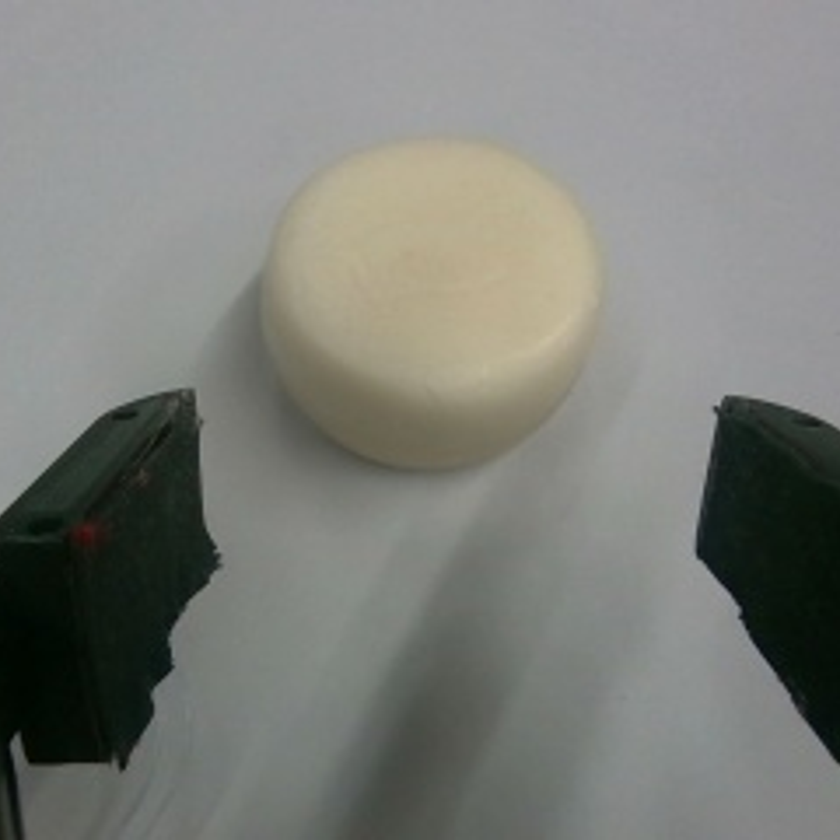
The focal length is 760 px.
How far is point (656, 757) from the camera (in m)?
0.141
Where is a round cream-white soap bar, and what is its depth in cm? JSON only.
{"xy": [432, 267], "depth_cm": 14.2}
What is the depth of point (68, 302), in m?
0.176
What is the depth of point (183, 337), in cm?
17.3
